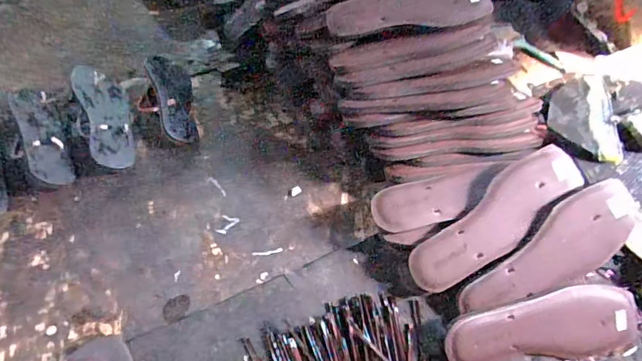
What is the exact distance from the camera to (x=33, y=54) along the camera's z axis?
0.995 meters

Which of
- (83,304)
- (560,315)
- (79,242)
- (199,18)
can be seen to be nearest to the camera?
(560,315)

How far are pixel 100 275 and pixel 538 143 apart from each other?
2.182 feet

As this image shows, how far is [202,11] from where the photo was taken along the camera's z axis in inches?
38.89

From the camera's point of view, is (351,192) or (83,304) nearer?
(83,304)

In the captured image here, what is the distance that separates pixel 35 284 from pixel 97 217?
12.5cm

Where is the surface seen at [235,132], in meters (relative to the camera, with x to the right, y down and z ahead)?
(-0.156, -0.088, 0.819)

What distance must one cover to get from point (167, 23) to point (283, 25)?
395 millimetres

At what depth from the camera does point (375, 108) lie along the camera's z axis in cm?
68.0

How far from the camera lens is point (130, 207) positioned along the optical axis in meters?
0.716

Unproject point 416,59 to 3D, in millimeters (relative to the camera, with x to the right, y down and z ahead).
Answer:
(142, -179, 665)

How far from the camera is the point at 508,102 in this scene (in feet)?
2.174

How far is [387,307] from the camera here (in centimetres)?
59.9

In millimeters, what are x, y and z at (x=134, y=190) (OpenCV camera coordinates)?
(-303, 16, 731)

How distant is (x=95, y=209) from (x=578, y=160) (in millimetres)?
724

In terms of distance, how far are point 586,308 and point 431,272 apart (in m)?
0.203

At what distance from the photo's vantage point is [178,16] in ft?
3.292

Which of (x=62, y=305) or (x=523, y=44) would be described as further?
(x=523, y=44)

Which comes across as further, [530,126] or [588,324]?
[530,126]

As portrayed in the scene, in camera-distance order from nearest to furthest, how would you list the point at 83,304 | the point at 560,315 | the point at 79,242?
the point at 560,315
the point at 83,304
the point at 79,242

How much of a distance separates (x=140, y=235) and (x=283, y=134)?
29.6 centimetres

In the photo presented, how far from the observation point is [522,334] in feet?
1.825

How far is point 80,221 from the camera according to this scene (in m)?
0.707
